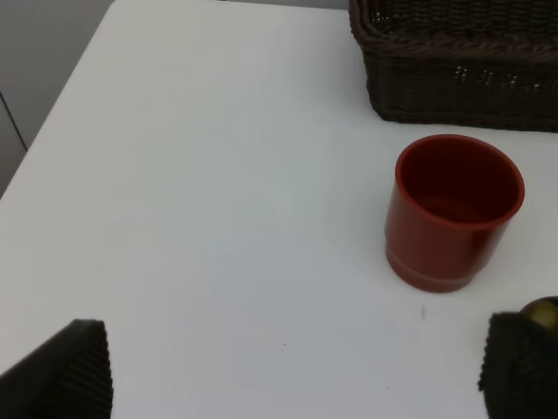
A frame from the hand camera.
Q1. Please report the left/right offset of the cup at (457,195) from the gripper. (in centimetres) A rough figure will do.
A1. 13 centimetres right, approximately.

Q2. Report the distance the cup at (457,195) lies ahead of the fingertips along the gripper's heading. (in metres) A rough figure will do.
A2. 0.29 metres ahead.

